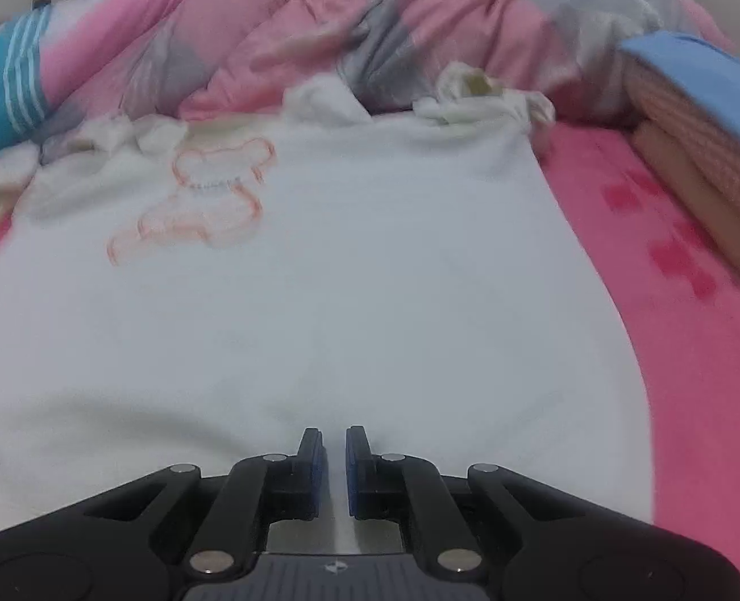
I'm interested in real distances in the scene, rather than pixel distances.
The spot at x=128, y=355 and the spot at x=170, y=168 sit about 0.281m from each other.
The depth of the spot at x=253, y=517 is 0.064m.
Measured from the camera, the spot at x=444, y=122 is 0.378m away.
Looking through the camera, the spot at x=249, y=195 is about 0.342m away.
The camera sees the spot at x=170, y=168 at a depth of 0.408m.
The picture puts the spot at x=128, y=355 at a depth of 0.204m.
